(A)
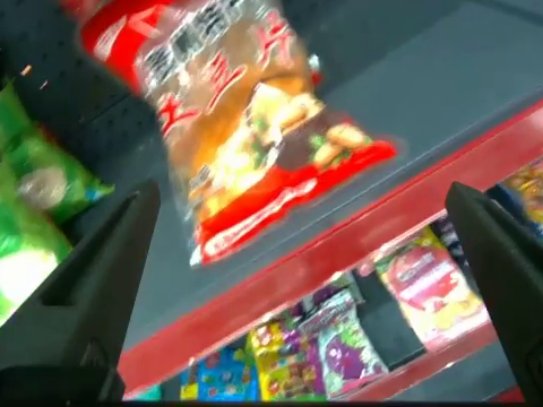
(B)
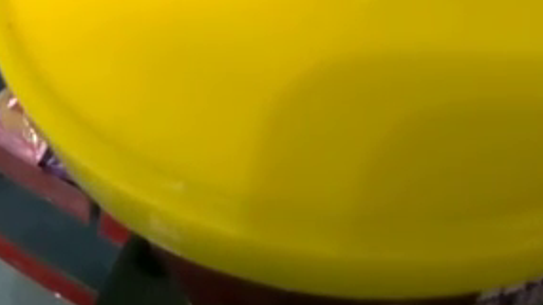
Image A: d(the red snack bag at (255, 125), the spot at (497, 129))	174 mm
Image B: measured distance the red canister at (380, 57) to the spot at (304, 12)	8 mm
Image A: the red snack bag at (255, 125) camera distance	279 mm
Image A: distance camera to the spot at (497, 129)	264 mm
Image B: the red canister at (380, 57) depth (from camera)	53 mm
